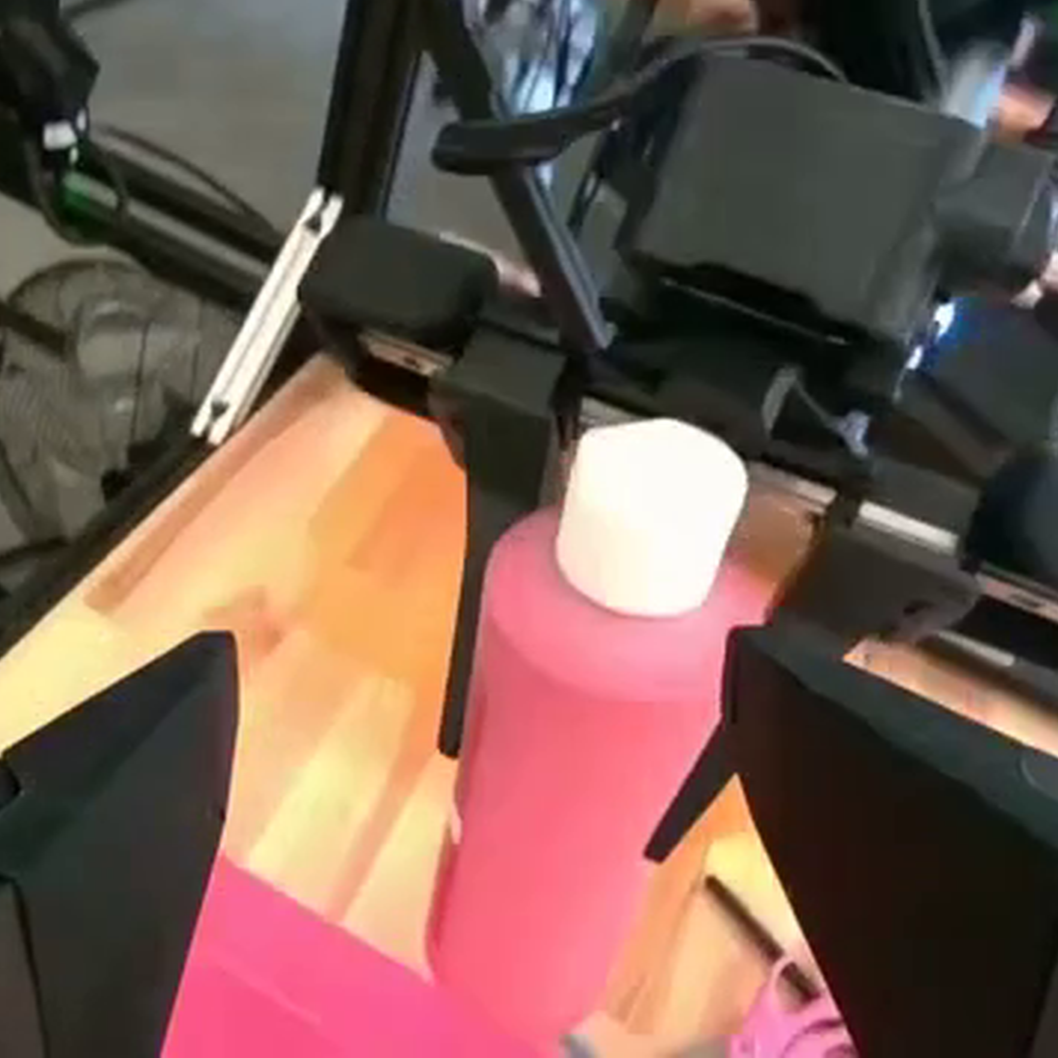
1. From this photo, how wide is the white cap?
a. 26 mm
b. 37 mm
a
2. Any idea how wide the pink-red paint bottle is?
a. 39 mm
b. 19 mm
a
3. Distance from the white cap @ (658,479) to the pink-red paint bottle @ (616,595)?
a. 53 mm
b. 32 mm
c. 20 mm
c
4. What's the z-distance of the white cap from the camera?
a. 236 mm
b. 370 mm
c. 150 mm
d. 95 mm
c
